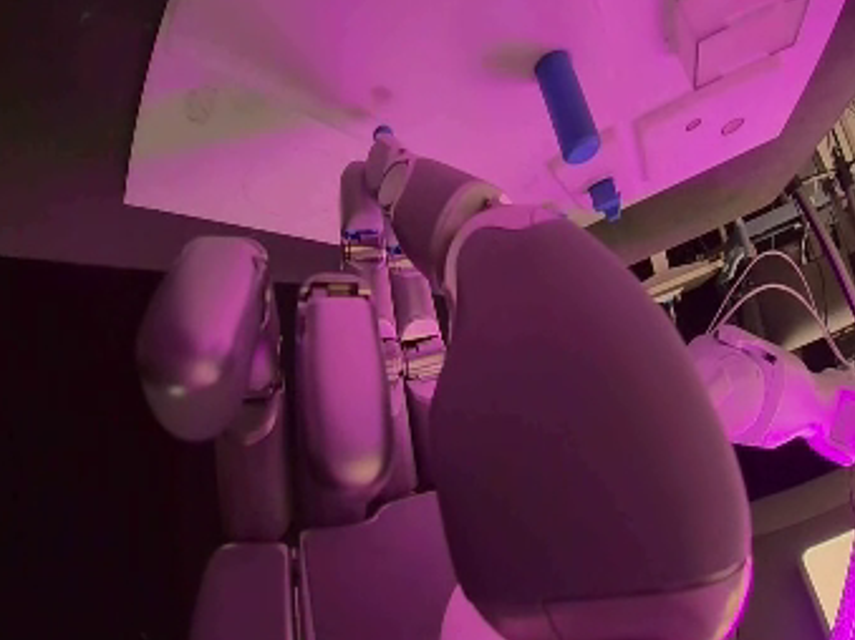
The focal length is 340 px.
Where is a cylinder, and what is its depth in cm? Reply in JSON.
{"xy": [571, 119], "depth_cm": 12.3}
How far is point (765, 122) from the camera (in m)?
0.23
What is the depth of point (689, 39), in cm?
12.5
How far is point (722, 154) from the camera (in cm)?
28.1
